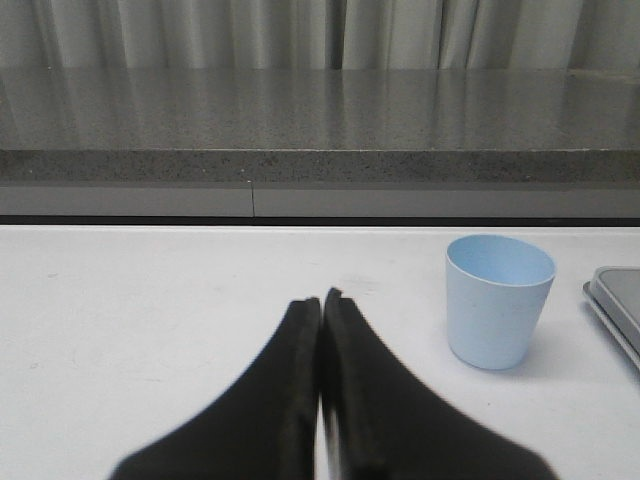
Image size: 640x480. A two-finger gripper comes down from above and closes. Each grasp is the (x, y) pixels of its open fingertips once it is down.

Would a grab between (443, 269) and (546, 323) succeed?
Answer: Yes

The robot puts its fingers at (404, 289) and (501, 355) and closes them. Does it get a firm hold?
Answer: No

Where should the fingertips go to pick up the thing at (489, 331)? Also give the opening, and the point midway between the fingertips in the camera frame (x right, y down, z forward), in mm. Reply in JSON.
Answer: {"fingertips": [[433, 278], [559, 304]], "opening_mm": 90, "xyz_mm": [130, 55, 371]}

